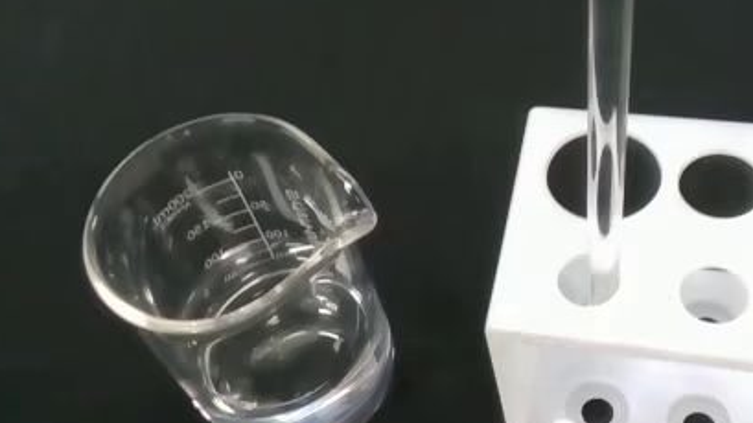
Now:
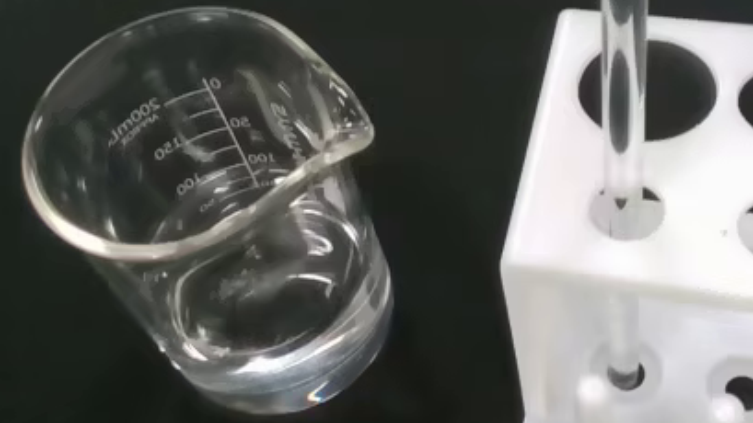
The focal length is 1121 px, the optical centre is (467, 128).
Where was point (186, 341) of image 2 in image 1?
[217, 396]
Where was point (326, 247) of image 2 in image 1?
[334, 308]
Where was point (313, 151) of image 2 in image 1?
[325, 231]
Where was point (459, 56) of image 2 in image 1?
[444, 131]
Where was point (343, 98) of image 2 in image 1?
[348, 188]
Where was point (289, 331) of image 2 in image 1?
[307, 387]
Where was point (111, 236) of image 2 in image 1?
[150, 305]
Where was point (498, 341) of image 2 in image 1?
[485, 386]
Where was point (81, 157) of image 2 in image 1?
[123, 235]
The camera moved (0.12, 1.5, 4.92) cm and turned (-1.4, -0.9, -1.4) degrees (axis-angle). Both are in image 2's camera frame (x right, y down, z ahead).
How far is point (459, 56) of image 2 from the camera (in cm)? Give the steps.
Match in image 1: (444, 131)
Lens distortion: small
With the camera's turn undone = (444, 131) rotated by (1.4, 0.9, 1.4) degrees = (462, 103)
Disparity in y = 103 - 56 = 47 px
Pixels from centre = 103 - 128 = -25 px
Depth = (focal length * move down - pixels from centre * move ahead) / disparity = (1121 * 1.5 - (-25) * 4.92) / 47 = (1681.5 - (-123)) / 47 = 1804.5 / 47 = 38.4 cm
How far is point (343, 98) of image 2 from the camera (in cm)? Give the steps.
Match in image 1: (348, 188)
Lens distortion: small
With the camera's turn undone = (348, 188) rotated by (1.4, 0.9, 1.4) degrees = (365, 158)
Disparity in y = 158 - 98 = 60 px
Pixels from centre = 158 - 128 = 30 px
Depth = (focal length * move down - pixels from centre * move ahead) / disparity = (1121 * 1.5 - 30 * 4.92) / 60 = (1681.5 - 147.6) / 60 = 1533.9 / 60 = 25.6 cm
